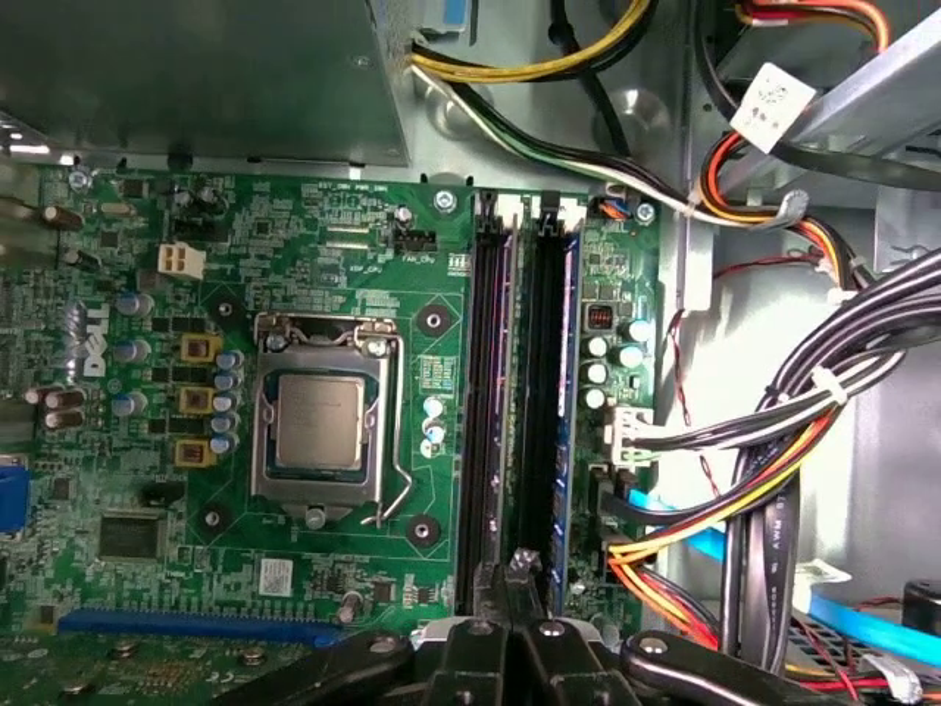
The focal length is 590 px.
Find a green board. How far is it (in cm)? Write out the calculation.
Location: (291, 246)
Endpoints: (223, 613), (240, 175)
Span in the image = √((240 - 223)² + (613 - 175)²) = 438 px
Real span ≈ 15.8 cm
Distance = focal length · real span / span in the image = 590 · 15.8 / 438 = 21.3 cm
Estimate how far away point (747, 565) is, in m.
0.162
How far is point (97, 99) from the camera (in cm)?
17.4
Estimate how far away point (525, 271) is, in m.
0.208
